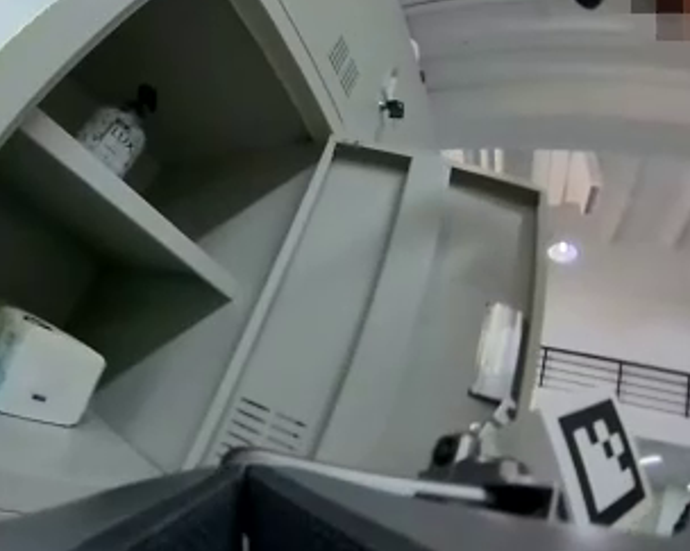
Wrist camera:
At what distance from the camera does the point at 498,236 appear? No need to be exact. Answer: 371 mm
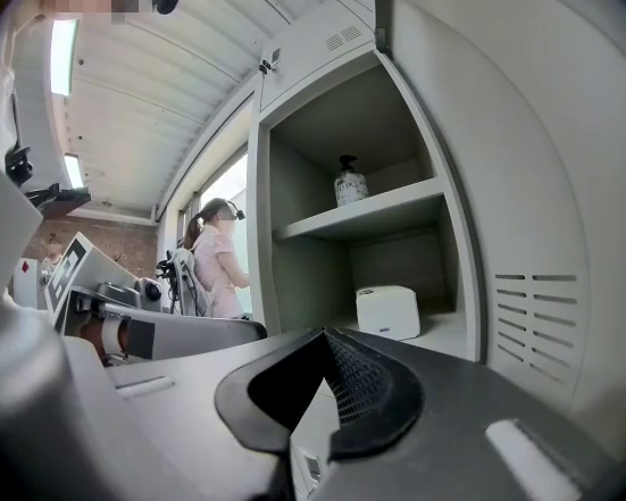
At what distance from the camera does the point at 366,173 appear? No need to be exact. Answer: 506 mm
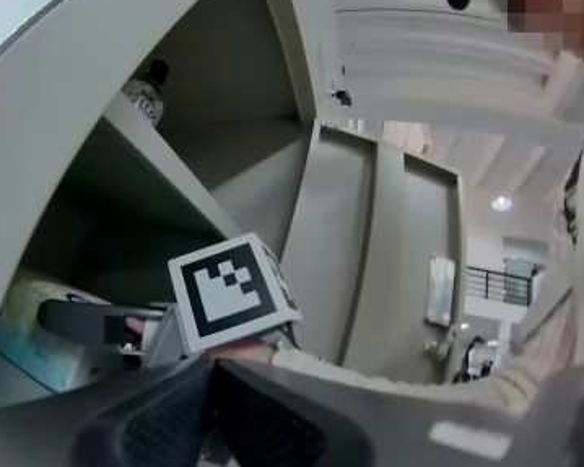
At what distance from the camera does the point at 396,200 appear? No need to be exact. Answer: 366 mm
